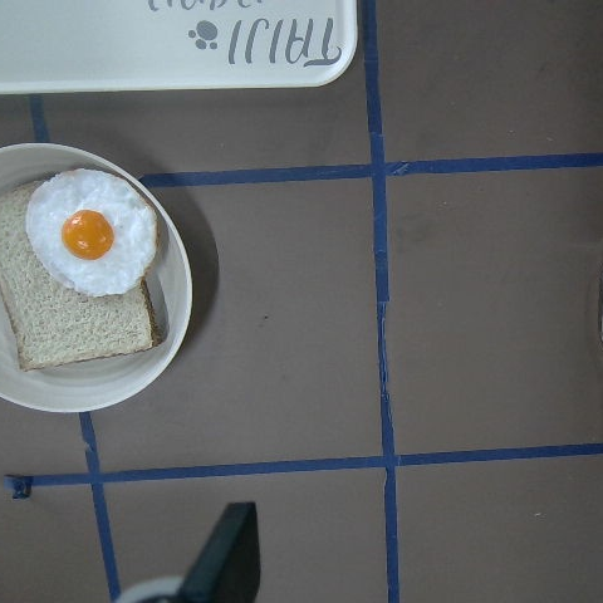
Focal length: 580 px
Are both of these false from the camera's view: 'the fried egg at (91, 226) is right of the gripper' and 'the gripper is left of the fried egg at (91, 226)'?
Yes
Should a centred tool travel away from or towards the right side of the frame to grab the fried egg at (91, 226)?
Away from
